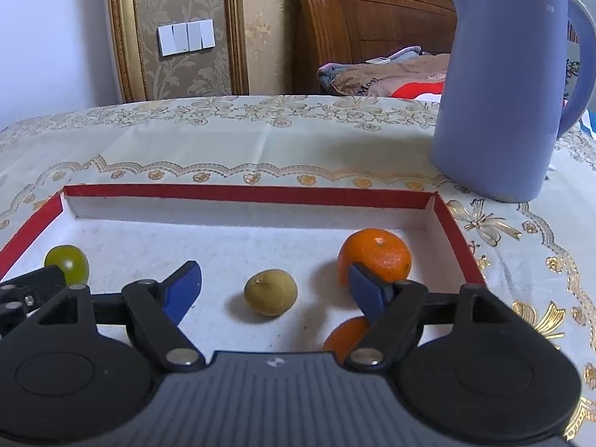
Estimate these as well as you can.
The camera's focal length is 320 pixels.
For my depth test, please say which of the patterned tablecloth at (241, 142) and the orange at (374, 255) is the farther object. Answer: The patterned tablecloth is the farther one.
Edge to edge, how wide is the yellow-brown fruit at (271, 292)? Answer: About 1.1 inches across.
Which has more distance from the camera: the green fruit at (66, 263) or the tall blue kettle at (506, 83)? Answer: The more distant is the tall blue kettle.
